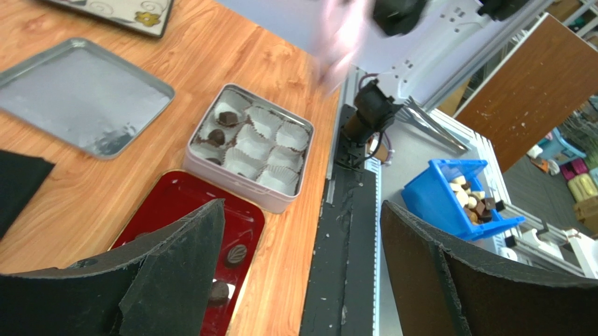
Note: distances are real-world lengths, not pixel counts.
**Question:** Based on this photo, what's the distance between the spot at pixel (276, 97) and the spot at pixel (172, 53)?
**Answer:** 222 mm

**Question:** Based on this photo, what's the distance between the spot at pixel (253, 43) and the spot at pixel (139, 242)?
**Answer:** 726 mm

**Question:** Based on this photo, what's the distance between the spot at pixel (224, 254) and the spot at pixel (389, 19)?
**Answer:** 353 mm

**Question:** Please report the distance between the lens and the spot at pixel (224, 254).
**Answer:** 422 mm

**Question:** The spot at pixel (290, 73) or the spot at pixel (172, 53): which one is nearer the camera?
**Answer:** the spot at pixel (172, 53)

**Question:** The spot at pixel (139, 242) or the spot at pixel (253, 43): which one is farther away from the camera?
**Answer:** the spot at pixel (253, 43)

